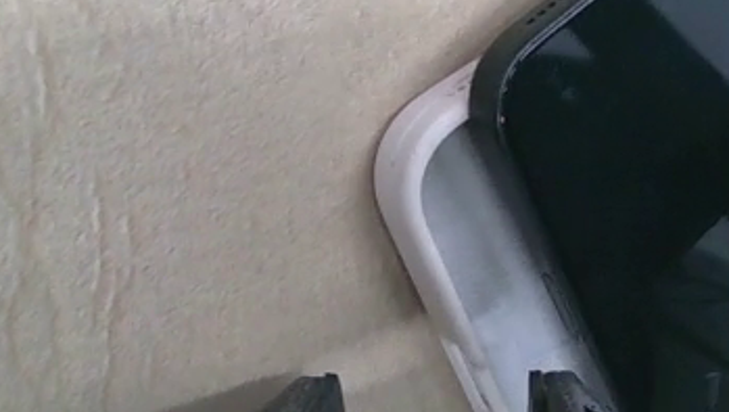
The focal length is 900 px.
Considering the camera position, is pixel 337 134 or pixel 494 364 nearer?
pixel 337 134

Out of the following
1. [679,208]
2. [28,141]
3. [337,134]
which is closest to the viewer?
[28,141]

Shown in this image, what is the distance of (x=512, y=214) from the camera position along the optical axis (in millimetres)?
152

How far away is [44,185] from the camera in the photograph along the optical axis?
0.404ft

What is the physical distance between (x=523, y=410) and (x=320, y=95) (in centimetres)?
8.4

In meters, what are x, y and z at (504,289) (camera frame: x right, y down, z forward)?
(0.027, 0.016, 0.170)

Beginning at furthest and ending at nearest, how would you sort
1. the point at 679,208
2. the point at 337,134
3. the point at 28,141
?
the point at 679,208, the point at 337,134, the point at 28,141

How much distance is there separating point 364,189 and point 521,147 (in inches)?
1.06

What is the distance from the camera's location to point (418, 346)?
166 mm

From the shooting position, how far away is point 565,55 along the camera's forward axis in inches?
5.42

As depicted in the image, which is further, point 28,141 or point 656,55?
point 656,55

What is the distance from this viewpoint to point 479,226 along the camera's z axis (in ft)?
0.525

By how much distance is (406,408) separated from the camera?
170 mm

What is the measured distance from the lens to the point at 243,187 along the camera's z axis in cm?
13.8

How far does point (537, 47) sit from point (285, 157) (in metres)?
0.042

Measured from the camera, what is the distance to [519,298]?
6.83 inches

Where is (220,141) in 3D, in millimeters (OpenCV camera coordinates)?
(-20, -9, 133)

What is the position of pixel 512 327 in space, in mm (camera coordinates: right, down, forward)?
(30, 24, 175)

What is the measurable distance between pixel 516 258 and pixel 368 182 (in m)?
0.037

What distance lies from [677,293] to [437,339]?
0.161 ft

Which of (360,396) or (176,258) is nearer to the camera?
(176,258)

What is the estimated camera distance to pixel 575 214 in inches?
5.89
